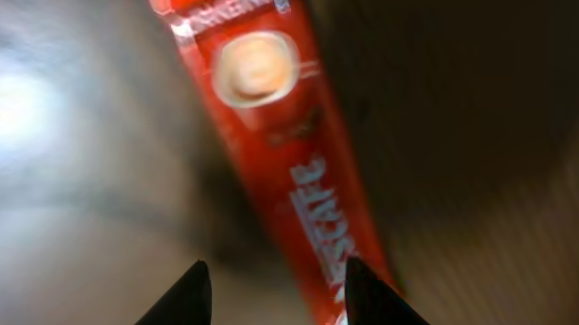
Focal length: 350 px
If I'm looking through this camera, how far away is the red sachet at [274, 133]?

The red sachet at [274, 133] appears at a camera distance of 8.6 centimeters.

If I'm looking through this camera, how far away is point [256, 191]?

Point [256, 191] appears at a camera distance of 9.4 centimeters.

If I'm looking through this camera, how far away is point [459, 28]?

Point [459, 28] appears at a camera distance of 9.8 centimeters.

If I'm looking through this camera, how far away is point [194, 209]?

Point [194, 209] appears at a camera distance of 9.8 centimeters.

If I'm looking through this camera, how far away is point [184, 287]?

Point [184, 287] appears at a camera distance of 7.5 centimeters.

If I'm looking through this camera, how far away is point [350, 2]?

Point [350, 2] appears at a camera distance of 8.8 centimeters.

